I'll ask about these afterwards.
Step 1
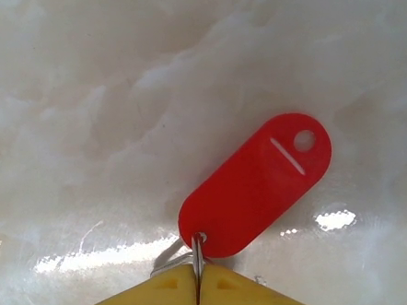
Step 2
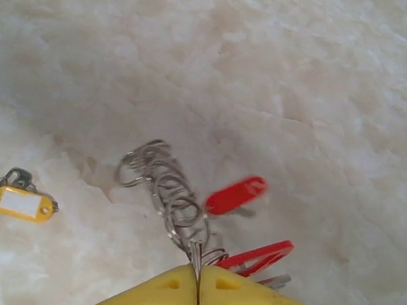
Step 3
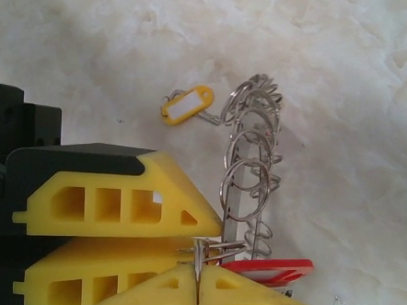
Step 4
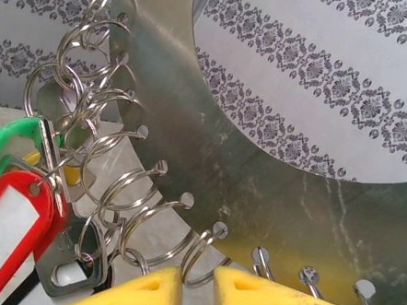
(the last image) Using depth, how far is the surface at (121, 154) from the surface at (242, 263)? 0.656 metres
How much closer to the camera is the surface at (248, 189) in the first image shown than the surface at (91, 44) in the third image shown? 0.263 metres
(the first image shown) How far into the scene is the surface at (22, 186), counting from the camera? 0.110 metres
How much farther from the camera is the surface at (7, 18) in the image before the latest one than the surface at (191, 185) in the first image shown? 0.303 metres
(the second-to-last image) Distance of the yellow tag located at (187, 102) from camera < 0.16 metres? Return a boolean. false
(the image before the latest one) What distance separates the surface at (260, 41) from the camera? 0.315 metres
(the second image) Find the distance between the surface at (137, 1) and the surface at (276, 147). 0.215 metres
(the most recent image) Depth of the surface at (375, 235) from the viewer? 0.086 metres
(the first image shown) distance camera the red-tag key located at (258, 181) 0.100 metres
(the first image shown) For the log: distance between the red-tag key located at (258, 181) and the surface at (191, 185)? 0.019 metres
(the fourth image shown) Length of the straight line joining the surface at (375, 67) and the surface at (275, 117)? 0.187 metres
